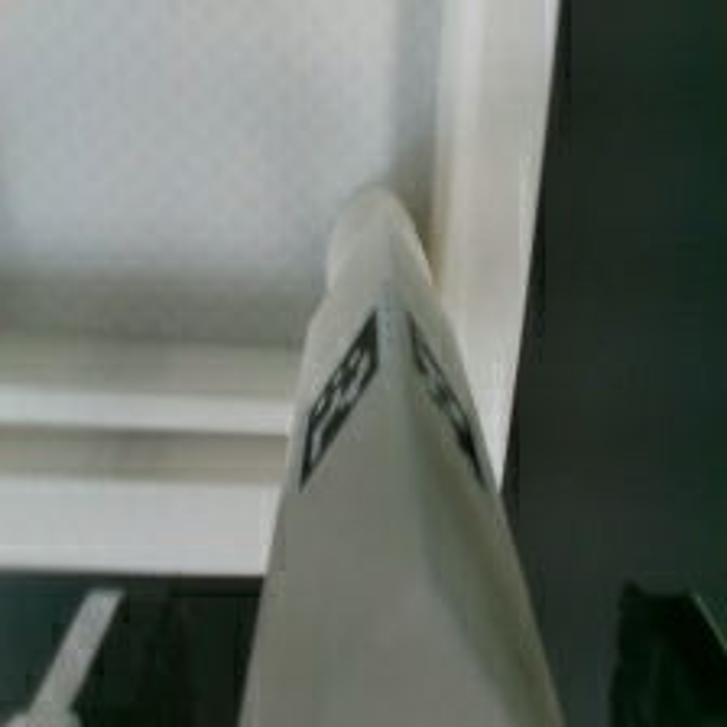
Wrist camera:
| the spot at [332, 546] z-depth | 7.4 cm |
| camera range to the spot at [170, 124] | 16.6 cm |
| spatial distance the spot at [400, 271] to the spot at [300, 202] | 6.9 cm |
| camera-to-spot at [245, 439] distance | 17.4 cm |
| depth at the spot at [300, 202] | 17.6 cm |
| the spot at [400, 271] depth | 11.7 cm |
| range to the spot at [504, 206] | 15.7 cm |
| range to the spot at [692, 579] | 23.6 cm |
